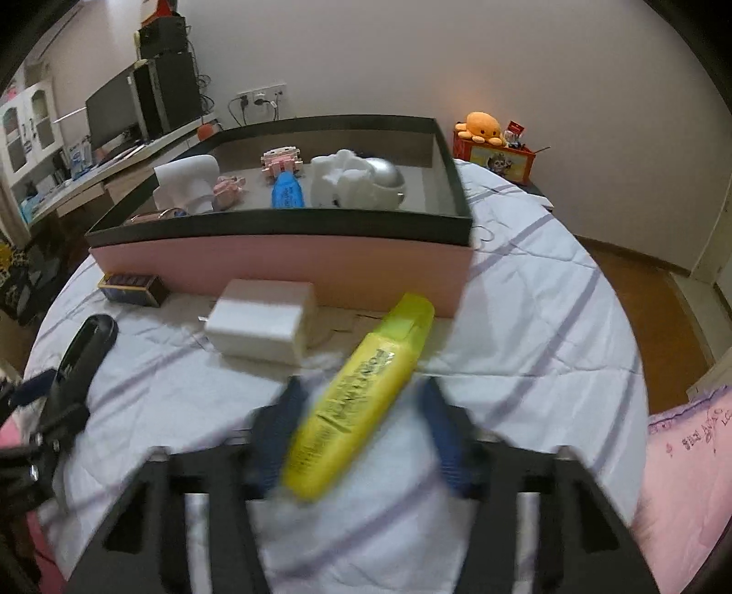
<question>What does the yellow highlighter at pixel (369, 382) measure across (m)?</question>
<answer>I'd say 0.024m.</answer>
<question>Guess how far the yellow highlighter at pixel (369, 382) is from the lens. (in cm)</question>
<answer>Its depth is about 10.8cm.</answer>
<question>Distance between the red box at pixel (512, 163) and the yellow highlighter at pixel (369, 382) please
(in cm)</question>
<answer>It comes to 119.9cm.</answer>
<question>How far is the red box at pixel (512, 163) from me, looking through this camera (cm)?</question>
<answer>91.4cm.</answer>
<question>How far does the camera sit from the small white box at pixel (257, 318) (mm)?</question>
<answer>Maybe 127mm.</answer>
